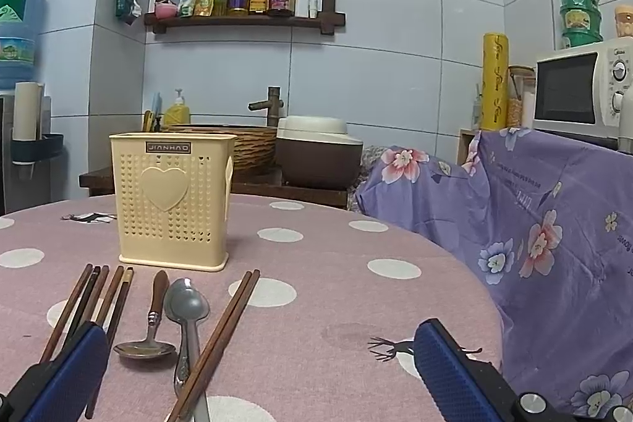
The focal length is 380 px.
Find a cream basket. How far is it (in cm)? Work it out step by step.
Position in the image: (170, 180)
Edge pixels: (170, 266), (173, 132)
Size in pixels = sqrt((173 - 170)^2 + (266 - 132)^2) = 134 px
Physical size ≈ 15.7 cm
Distance from the camera = focal length * physical size / size in pixels = 380 * 15.7 / 134 = 44.5 cm
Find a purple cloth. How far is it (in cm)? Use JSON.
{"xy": [575, 260], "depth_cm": 54.9}
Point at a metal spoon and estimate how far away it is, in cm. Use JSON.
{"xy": [184, 305], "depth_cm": 33.1}
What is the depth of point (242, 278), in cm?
42.8
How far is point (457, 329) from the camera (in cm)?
31.7
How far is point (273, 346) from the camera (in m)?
0.30
